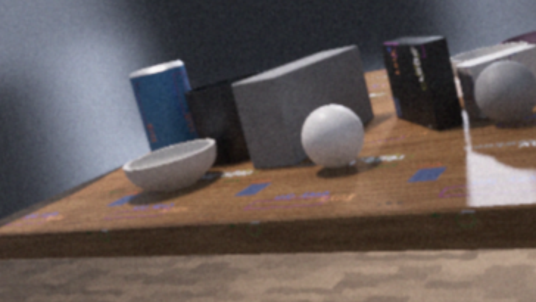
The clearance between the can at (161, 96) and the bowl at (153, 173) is 48 millimetres.
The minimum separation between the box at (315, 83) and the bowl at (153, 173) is 36 millimetres.
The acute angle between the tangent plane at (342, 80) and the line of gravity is 0°.
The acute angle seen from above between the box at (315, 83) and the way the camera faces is 40°.
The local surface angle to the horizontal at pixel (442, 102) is 90°.
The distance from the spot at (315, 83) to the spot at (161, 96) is 200 millimetres.
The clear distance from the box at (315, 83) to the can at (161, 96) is 131 millimetres.
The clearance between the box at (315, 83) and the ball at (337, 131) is 35 millimetres.
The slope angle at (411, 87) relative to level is 90°.
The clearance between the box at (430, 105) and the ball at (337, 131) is 77 millimetres.
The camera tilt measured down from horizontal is 11°.
